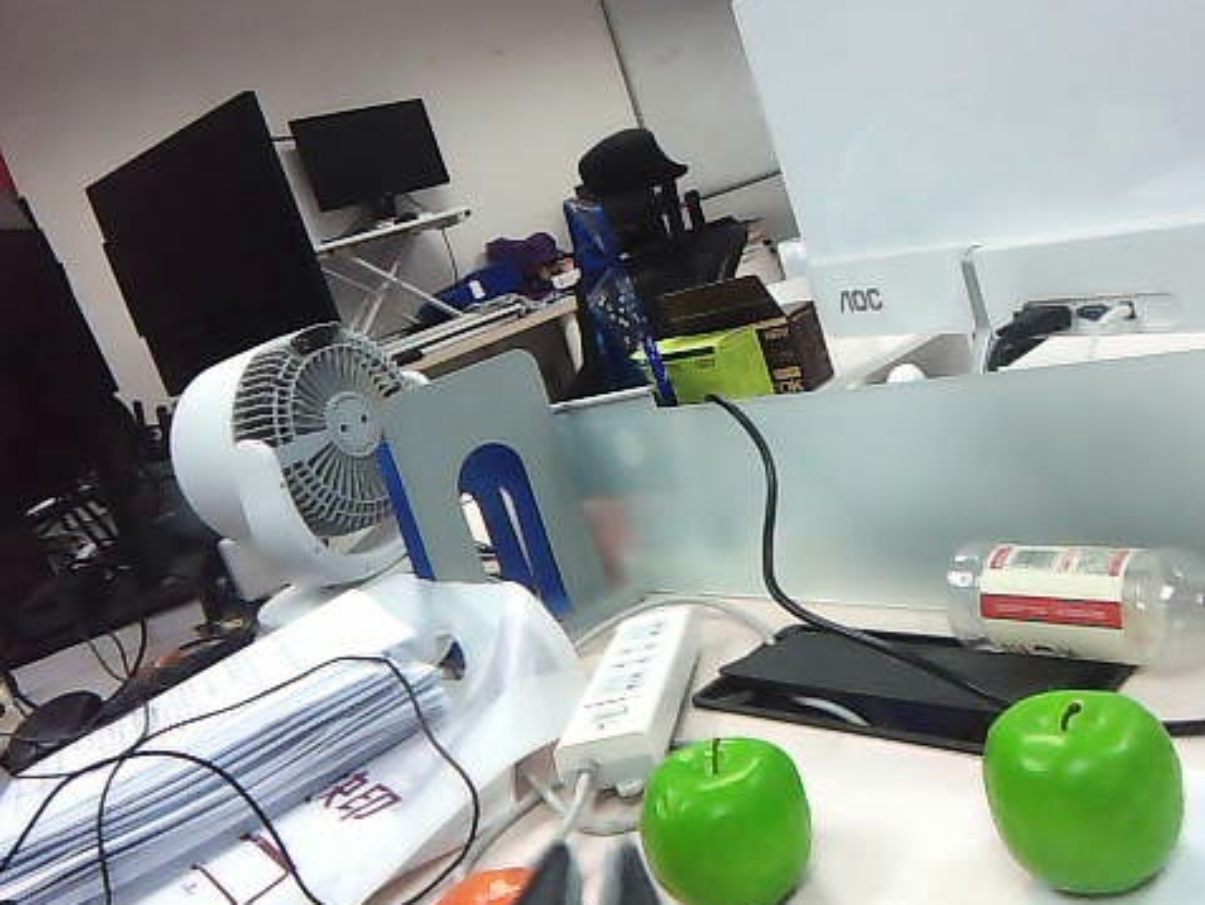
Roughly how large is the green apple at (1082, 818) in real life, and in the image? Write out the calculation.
Actual span: about 7.9 cm
Edges: (1082, 691), (1082, 893)
Span in pixels = 893 - 691 = 202 px
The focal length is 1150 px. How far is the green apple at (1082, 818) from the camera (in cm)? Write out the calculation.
Distance from the camera = focal length * actual span / span in pixels = 1150 * 7.9 / 202 = 45.0 cm
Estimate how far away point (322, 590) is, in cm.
113.7
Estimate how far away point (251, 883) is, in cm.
65.2
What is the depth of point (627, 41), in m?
5.16
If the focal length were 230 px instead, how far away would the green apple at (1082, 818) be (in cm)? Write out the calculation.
Distance from the camera = focal length * actual span / span in pixels = 230 * 7.9 / 202 = 9.0 cm
